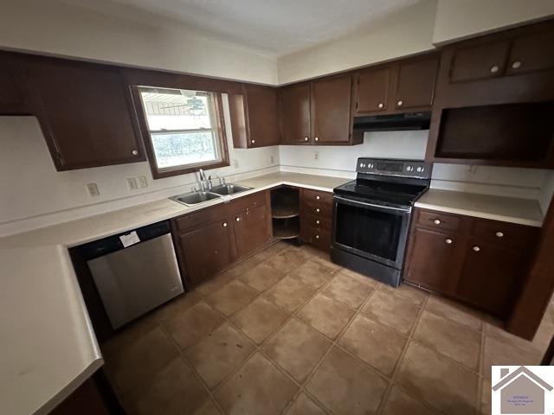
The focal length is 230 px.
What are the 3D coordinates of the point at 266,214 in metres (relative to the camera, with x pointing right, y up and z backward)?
(-0.14, -0.10, -2.99)

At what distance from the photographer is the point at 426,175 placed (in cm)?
232

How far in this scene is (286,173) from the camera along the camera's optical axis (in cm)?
360

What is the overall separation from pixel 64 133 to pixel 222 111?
1592 millimetres

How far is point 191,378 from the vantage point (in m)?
1.56

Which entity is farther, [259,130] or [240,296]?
[259,130]

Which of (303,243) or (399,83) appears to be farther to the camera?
(303,243)

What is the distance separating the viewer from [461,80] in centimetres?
172

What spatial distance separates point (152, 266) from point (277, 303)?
1.19 m

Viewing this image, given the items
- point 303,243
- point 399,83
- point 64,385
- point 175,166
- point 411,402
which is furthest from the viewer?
point 303,243

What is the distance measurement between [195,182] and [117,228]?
1.09m

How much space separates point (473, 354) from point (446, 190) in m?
1.41

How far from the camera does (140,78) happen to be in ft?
6.43

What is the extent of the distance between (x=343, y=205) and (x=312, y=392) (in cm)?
164

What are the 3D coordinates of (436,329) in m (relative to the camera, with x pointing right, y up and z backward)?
(1.29, -0.99, -1.82)

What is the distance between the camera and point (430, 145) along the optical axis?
1.98 metres

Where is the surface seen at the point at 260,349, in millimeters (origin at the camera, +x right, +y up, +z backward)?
(-129, -1089, -1731)

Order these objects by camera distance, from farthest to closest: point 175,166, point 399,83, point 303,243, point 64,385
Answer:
point 303,243 > point 175,166 > point 399,83 > point 64,385

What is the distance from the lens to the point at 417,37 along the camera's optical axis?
1826 mm

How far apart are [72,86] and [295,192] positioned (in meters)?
2.48

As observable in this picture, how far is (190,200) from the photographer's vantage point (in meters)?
2.59

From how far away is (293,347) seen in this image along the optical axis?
5.68 ft

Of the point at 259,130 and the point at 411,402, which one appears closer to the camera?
the point at 411,402
